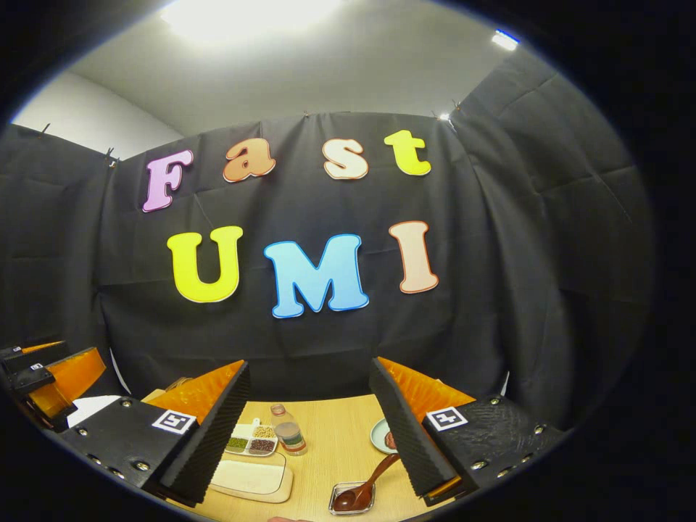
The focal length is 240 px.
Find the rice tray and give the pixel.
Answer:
(248, 478)

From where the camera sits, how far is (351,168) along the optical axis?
38.57 inches

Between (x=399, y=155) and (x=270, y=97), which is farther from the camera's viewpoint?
(x=270, y=97)

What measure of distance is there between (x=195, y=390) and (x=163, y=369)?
106.4 cm

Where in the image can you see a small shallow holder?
(353, 500)

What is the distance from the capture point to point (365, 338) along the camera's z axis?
34.31 inches

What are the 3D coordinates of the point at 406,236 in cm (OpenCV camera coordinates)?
(24.3, -11.3, 94.8)

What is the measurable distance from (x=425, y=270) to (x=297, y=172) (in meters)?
0.719

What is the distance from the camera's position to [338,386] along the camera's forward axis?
2.732 ft

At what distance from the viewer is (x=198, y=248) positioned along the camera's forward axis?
0.817 metres

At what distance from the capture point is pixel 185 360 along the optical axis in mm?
745

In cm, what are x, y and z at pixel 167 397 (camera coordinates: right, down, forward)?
(-8.1, 7.4, 6.7)

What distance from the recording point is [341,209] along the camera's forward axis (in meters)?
0.940

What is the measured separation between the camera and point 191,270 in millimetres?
793

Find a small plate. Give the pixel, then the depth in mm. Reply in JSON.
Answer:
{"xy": [381, 432], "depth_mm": 480}

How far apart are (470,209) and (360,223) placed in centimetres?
52.3

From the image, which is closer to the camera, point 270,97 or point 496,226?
point 496,226

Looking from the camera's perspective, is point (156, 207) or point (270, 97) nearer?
point (156, 207)

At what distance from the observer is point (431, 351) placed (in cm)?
88.2

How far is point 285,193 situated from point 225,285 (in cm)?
49.4
